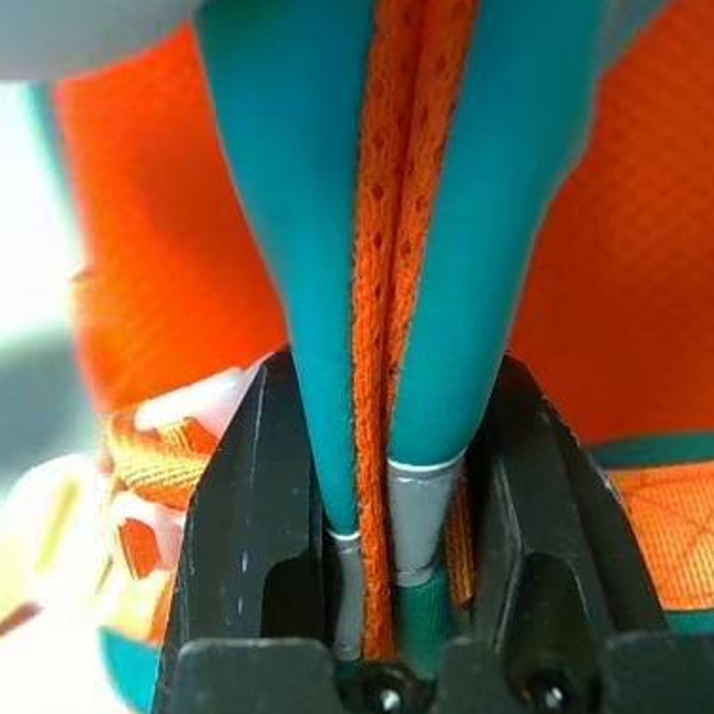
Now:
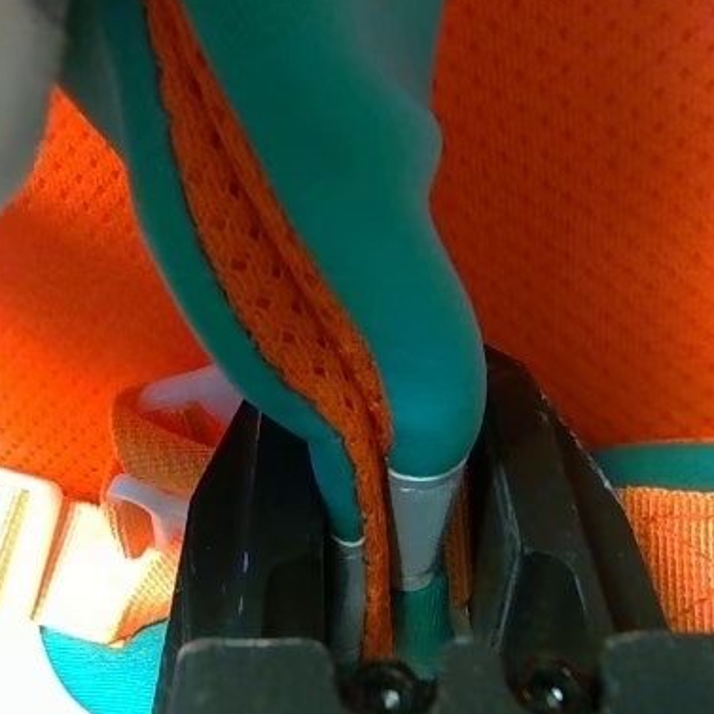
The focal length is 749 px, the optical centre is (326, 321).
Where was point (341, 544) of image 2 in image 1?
moved
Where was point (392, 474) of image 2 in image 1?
moved
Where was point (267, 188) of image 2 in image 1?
moved
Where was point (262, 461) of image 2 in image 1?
on the gripper
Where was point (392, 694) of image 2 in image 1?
on the gripper
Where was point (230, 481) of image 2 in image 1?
on the gripper
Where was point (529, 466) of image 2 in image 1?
on the gripper
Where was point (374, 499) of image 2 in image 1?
moved
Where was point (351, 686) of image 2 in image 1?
on the gripper
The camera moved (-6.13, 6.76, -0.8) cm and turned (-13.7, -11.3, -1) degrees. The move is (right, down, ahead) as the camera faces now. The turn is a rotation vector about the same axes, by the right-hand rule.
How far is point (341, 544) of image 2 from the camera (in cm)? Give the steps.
Match in image 1: it moved, so can't triangulate
Estimated depth ≈ 8.7 cm
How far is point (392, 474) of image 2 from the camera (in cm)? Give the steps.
Match in image 1: it moved, so can't triangulate
Estimated depth ≈ 8.6 cm
